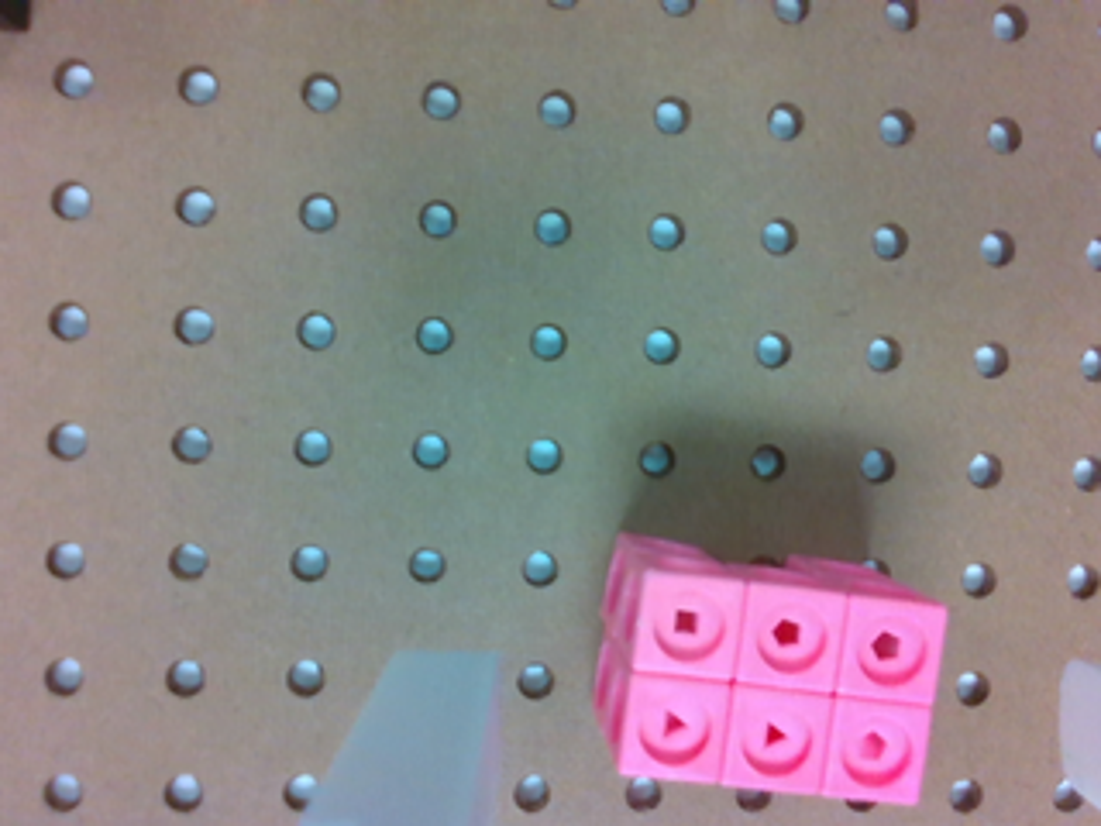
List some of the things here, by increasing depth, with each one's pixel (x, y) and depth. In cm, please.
1. pink plastic block: [662, 727]; 20.0 cm
2. pink plastic block: [793, 621]; 20.1 cm
3. pink plastic block: [779, 741]; 20.3 cm
4. pink plastic block: [892, 652]; 20.5 cm
5. pink plastic block: [875, 748]; 20.8 cm
6. pink plastic block: [631, 552]; 21.8 cm

